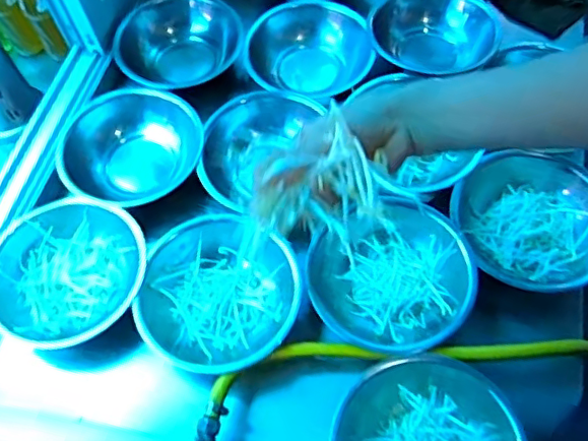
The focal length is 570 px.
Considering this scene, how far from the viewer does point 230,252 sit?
2.297 feet

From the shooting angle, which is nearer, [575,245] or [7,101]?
[575,245]

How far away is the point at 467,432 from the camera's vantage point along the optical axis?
0.565m

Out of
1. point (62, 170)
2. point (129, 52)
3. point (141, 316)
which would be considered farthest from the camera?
point (129, 52)

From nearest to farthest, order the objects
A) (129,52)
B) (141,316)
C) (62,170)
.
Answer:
(141,316)
(62,170)
(129,52)

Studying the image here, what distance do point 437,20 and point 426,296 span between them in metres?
0.444

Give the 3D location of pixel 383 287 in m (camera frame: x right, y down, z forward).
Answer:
(0.105, 0.078, 0.662)

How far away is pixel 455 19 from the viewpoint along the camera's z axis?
2.766 ft

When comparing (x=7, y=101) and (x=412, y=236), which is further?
(x=7, y=101)

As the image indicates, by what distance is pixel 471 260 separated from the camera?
25.34 inches

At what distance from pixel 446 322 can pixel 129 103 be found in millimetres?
495

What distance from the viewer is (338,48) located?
850mm

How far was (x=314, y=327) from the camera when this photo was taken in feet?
2.256

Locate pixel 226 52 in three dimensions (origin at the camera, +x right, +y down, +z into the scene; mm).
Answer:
(-104, -261, 882)

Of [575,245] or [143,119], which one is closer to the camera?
[575,245]

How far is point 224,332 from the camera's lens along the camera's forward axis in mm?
654

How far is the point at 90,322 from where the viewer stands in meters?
0.656

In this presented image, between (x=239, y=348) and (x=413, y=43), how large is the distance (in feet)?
1.735

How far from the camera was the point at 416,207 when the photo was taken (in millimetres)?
679

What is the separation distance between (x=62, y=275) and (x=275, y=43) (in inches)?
17.23

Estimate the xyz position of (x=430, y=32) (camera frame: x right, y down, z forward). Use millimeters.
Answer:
(207, -286, 861)

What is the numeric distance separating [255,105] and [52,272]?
1.080 feet

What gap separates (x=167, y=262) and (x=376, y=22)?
0.481m
